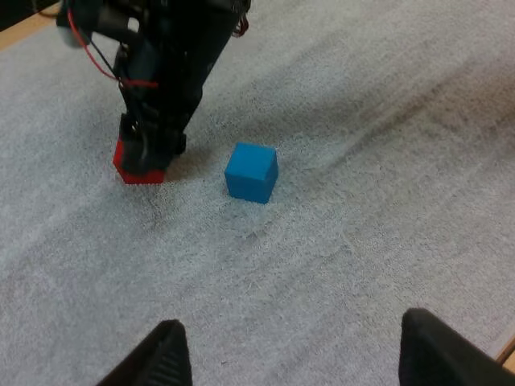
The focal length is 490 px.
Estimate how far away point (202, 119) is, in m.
0.55
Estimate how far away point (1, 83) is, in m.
0.60
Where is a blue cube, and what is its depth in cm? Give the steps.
Position in the image: (253, 170)
Opposite edges: (245, 200), (257, 145)
Apparent size = √((257 − 245)² + (200 − 145)²) = 56 px
Actual size ≈ 5.5 cm
Depth = focal length × actual size ÷ apparent size = 490 × 5.5 ÷ 56 = 48.1 cm
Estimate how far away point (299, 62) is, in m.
0.59
